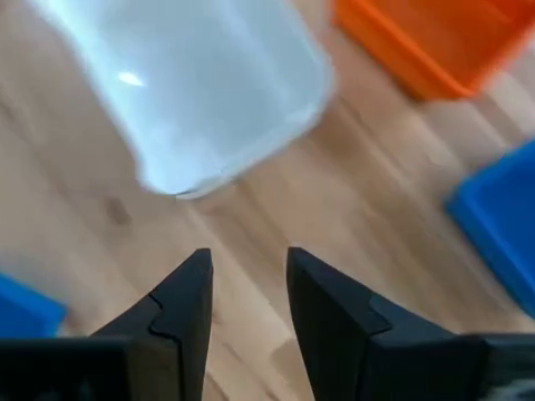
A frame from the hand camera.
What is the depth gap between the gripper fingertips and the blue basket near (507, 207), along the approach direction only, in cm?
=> About 20.7 centimeters, forward only.
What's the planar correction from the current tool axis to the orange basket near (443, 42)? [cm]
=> Move the gripper 20.3 centimeters to the right and 7.8 centimeters up.
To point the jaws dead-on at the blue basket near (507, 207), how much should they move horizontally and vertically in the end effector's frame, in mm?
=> To center the blue basket near (507, 207) on the tool axis, the gripper moves 252 millimeters to the right and 63 millimeters down.
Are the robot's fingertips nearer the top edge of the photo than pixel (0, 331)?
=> Yes.
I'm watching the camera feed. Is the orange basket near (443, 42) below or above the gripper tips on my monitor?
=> In the photo, the orange basket near (443, 42) is above the gripper tips.
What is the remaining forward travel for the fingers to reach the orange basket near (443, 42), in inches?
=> About 10.9 inches along the axis.
